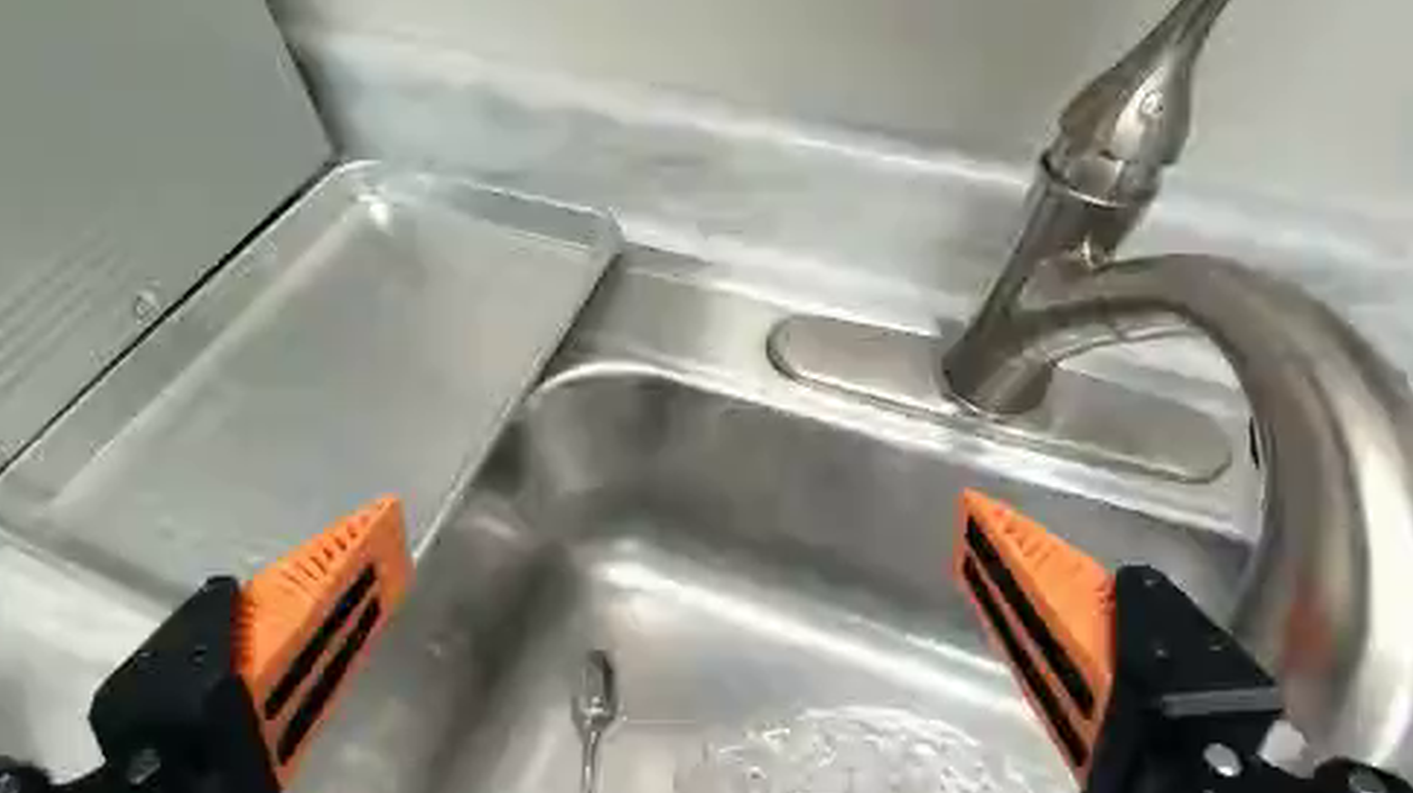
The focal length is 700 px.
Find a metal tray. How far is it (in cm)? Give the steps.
Location: (348, 365)
Edges: (135, 585), (540, 199)
Apparent size = sqrt((540 - 135)^2 + (585 - 199)^2) = 559 px
Actual size: about 32.2 cm
Depth = focal length * actual size / apparent size = 700 * 32.2 / 559 = 40.3 cm
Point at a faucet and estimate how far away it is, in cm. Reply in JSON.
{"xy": [1364, 607], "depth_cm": 14.9}
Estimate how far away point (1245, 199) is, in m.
0.38
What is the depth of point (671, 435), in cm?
45.5
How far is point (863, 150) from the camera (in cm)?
42.3
